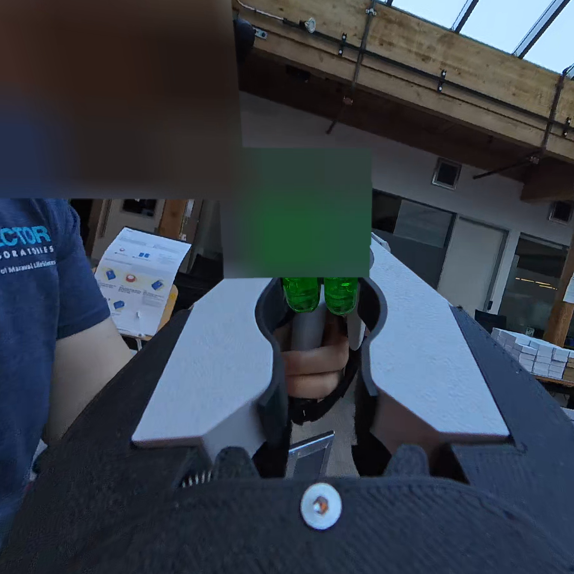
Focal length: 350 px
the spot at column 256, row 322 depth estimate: 9 centimeters
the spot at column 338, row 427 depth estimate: 280 centimeters
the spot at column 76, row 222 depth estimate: 38 centimeters
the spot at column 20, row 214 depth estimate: 30 centimeters
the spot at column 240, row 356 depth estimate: 8 centimeters
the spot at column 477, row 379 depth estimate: 7 centimeters
